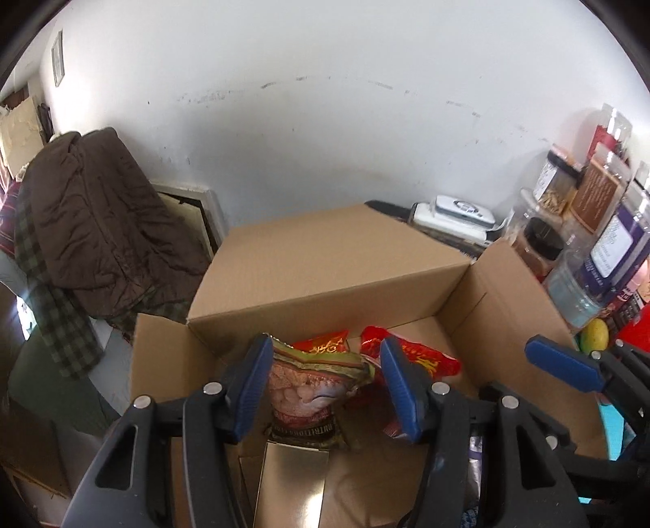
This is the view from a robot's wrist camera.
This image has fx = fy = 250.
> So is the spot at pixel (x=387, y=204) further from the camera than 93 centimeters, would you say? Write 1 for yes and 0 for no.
0
